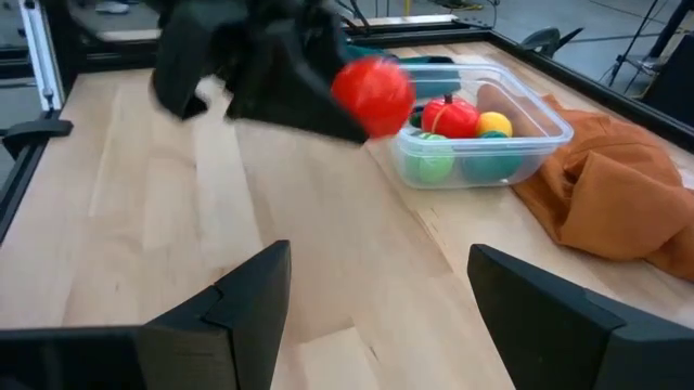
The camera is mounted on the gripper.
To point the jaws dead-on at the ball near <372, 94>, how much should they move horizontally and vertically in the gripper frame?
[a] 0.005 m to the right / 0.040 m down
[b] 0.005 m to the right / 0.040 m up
b
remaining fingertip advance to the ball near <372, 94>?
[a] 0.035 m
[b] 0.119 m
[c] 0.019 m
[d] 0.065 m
b
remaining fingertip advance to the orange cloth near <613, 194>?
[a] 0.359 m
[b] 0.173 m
b
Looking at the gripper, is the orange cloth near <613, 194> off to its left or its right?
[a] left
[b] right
b
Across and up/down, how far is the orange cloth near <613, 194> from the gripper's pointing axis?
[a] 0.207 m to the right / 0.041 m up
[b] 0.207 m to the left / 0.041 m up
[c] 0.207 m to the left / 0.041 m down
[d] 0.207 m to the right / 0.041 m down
d
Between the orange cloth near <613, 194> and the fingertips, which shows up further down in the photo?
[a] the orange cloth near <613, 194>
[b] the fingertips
b
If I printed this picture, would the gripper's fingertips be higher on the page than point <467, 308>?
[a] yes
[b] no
a
